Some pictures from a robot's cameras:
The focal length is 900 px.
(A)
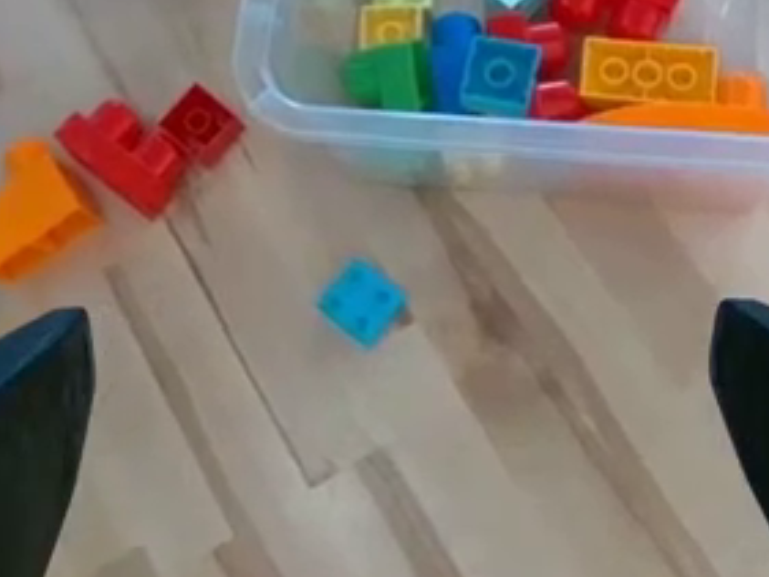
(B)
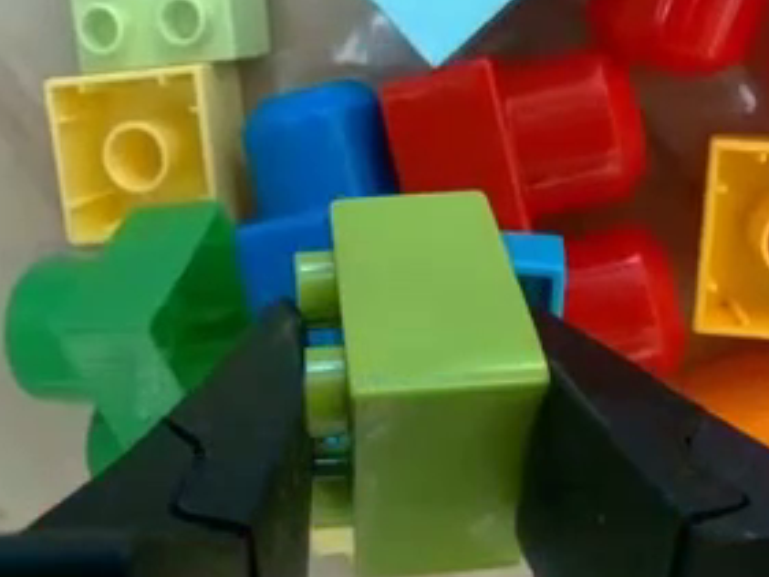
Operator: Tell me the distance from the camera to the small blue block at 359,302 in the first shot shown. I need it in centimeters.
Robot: 43.8 cm.
